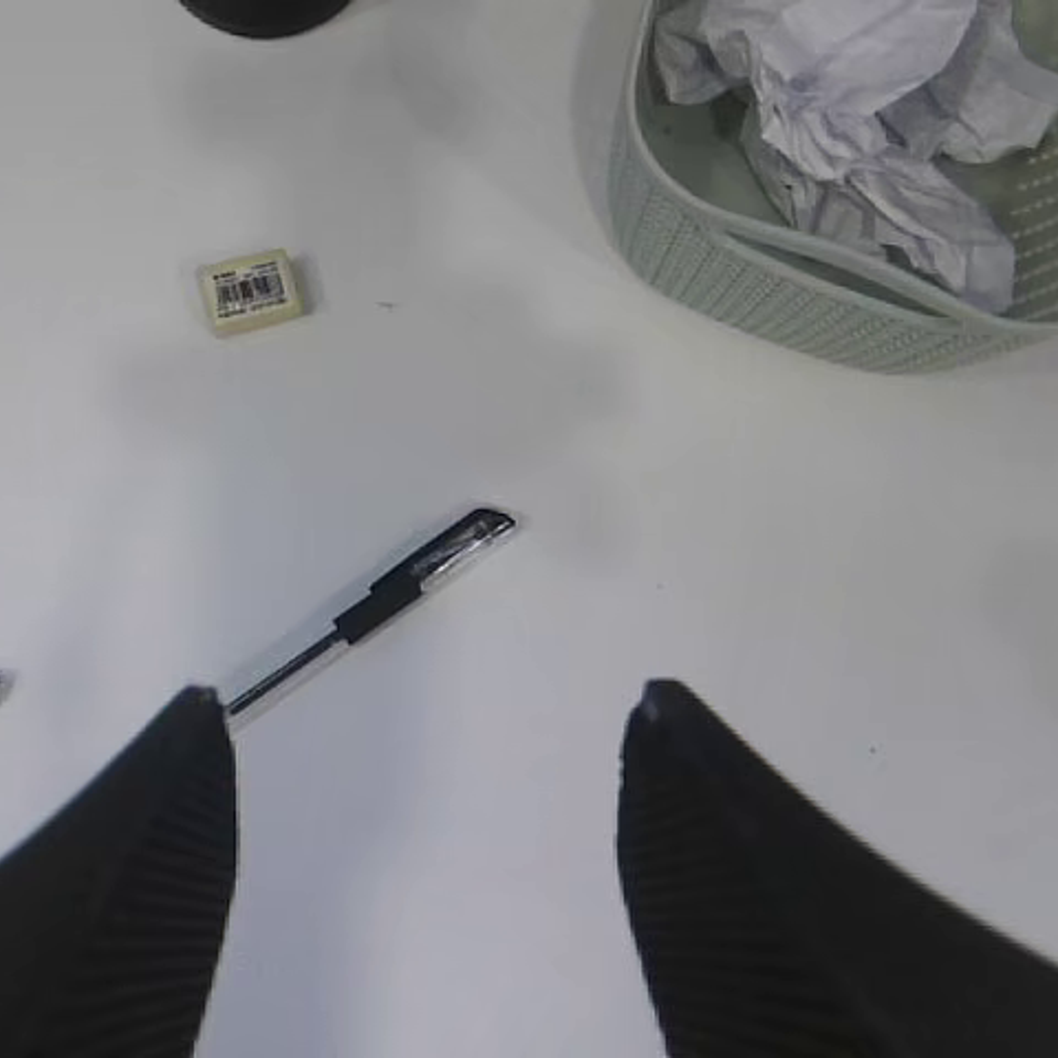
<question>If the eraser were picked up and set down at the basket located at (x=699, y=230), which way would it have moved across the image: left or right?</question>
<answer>right</answer>
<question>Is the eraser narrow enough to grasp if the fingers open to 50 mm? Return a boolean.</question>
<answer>true</answer>
